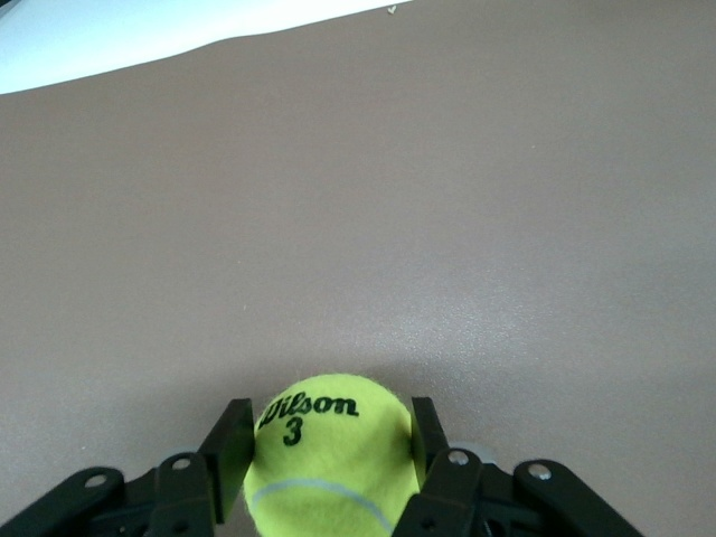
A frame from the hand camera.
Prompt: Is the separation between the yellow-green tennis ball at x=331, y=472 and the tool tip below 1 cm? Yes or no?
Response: No

